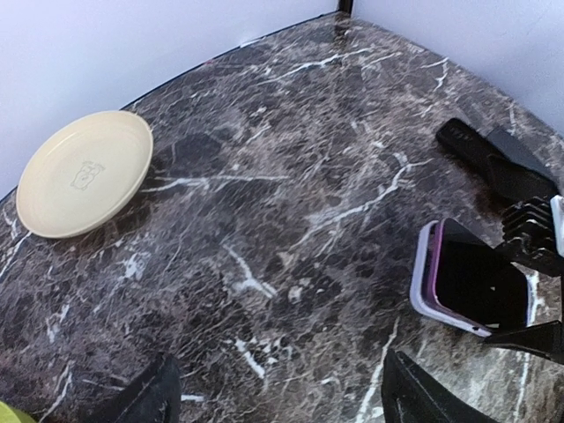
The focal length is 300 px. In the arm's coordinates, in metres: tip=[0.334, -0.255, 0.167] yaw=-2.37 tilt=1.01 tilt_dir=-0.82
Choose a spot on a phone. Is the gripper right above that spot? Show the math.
Phone: pixel (472, 284)
Spot straight below the gripper: (276, 385)
Error right in the picture ≈ 0.151 m
Error up in the picture ≈ 0.055 m
Picture right, in the arm's axes = (cos(yaw), sin(yaw)) = (cos(-2.37), sin(-2.37)) = (-0.717, -0.697)
Picture up, in the arm's axes = (-sin(yaw), cos(yaw)) = (0.697, -0.717)
Move = error right · picture right + error up · picture up = 0.151 · (-0.717, -0.697) + 0.055 · (0.697, -0.717) = (-0.070, -0.145) m
Goal = tip + move = (0.334, -0.255) + (-0.070, -0.145) = (0.264, -0.400) m
Distance to move = √((-0.070)² + (-0.145)²) = 0.161 m
Lined up (within 0.02 m)? 0.161 ≥ 0.02, so no
